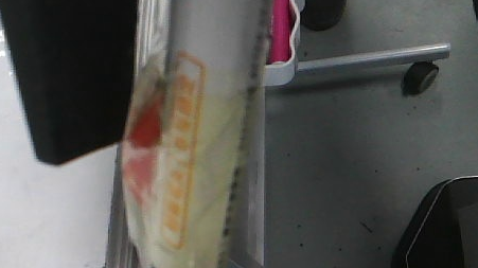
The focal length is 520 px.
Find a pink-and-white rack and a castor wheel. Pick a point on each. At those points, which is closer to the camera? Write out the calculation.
Pink-and-white rack: at (286, 10), depth ~ 38.3 cm
Castor wheel: at (419, 76), depth ~ 103.3 cm
Comparison: 38.3 < 103.3
Closer to the camera: pink-and-white rack
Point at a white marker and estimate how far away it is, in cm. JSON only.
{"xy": [196, 146], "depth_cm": 8.3}
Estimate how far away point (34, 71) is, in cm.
9.3
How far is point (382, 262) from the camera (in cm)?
95.9
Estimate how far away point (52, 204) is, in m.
0.185
